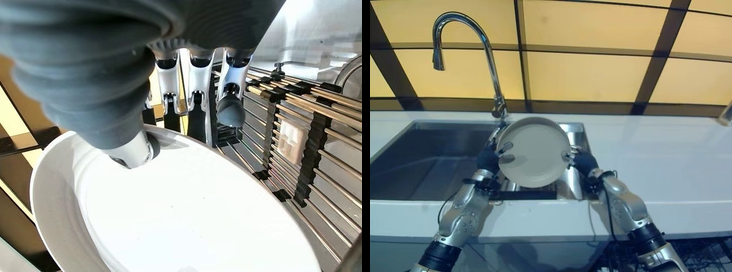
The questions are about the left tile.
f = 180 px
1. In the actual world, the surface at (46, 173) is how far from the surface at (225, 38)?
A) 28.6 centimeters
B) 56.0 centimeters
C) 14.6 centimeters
C)
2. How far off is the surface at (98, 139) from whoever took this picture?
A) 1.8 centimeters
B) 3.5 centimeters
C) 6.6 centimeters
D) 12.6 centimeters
C)
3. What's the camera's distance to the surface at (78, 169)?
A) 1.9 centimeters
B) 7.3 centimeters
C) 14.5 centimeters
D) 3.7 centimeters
C)
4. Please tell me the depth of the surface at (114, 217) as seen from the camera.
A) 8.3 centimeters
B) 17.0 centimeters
B)
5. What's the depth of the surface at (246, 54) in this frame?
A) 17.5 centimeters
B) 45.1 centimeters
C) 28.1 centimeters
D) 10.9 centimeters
D)
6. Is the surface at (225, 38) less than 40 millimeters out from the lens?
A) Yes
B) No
B)
